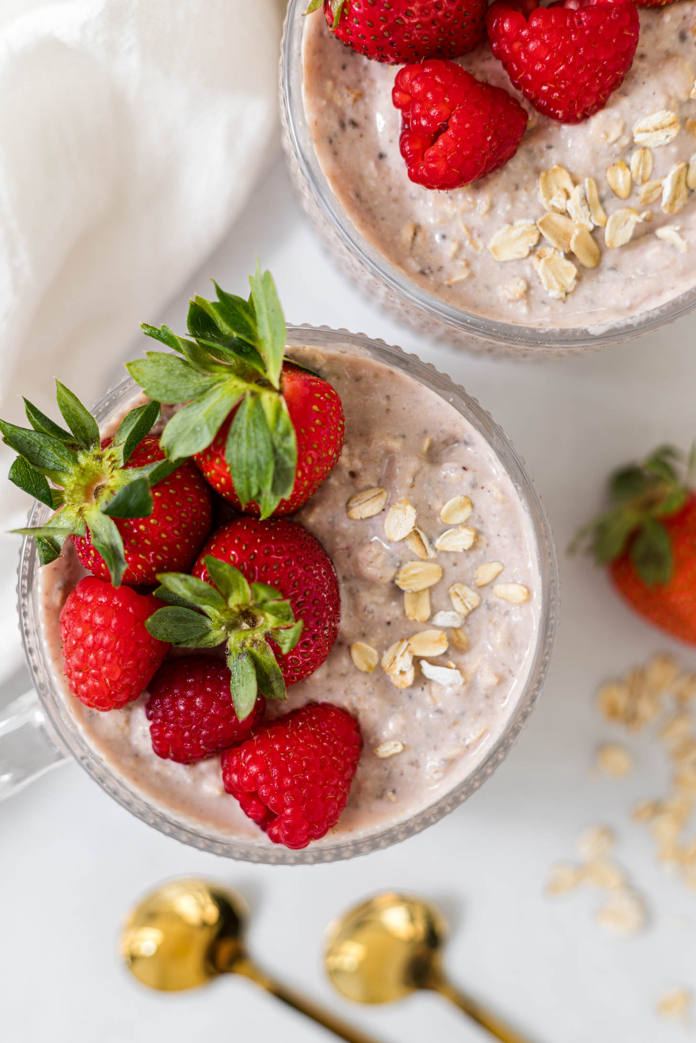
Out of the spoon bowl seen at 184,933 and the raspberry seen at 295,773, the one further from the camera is the spoon bowl.
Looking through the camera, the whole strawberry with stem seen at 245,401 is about two hundred two millimetres away.
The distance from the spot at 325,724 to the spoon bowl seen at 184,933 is ninety-seven millimetres.
